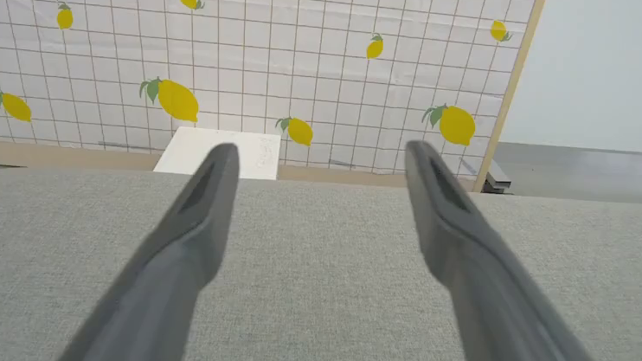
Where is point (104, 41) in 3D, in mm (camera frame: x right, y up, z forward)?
(-422, 270, 771)

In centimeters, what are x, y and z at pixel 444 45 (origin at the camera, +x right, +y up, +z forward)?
(24.2, 26.6, 80.7)

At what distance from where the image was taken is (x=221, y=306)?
269 mm

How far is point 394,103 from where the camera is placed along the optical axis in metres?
0.875

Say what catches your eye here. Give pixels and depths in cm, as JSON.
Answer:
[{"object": "wall panel", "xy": [203, 3], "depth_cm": 73.7}]

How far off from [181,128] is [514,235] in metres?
0.708

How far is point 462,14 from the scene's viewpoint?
0.775 m

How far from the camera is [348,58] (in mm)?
813

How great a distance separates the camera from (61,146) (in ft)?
2.967

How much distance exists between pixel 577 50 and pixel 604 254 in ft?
2.793

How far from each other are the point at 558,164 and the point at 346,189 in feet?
3.319

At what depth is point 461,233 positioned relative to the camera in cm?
8.1

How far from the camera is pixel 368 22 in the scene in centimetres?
77.6

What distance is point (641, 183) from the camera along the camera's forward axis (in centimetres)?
115.7

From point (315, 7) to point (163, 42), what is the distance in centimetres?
30.3

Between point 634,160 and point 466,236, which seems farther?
point 634,160

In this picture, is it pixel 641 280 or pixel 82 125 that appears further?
pixel 82 125
